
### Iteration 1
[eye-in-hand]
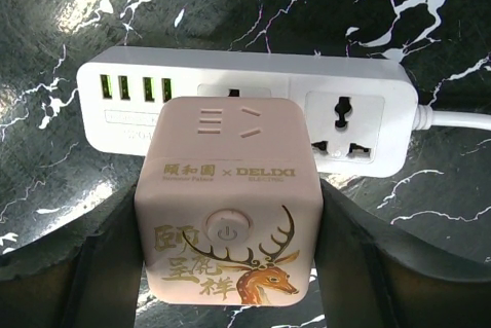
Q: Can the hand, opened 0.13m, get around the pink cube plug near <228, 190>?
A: yes

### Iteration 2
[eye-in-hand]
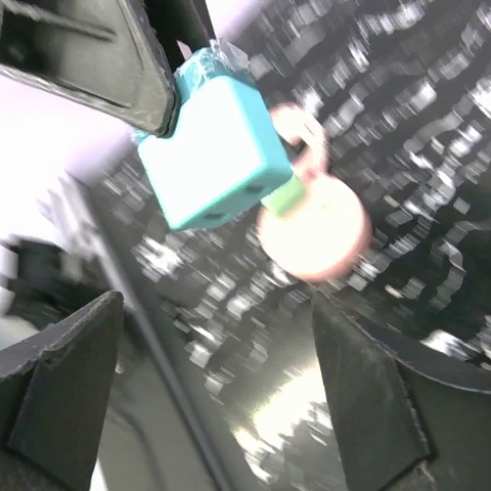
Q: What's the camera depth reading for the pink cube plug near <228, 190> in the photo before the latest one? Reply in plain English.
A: By my estimate, the pink cube plug near <228, 190> in the photo before the latest one is 0.114m from the camera.
